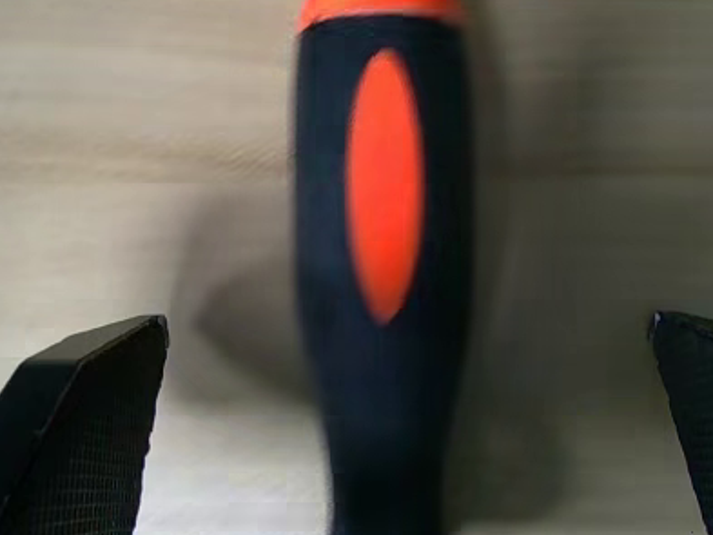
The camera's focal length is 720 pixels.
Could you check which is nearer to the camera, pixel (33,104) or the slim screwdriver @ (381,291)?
slim screwdriver @ (381,291)
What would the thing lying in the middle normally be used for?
It looks like a hand tool's handle, which is used for gripping and turning the tool.
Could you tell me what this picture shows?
A blurry close-up of a dark handle with an orange-red oval on it, lying on a pale wood-grained surface between two black gripper fingers.
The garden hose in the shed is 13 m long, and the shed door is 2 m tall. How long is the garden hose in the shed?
The garden hose is 13 m long.
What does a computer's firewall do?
Blocks unwanted network traffic
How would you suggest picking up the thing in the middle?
Grip it firmly around its sides
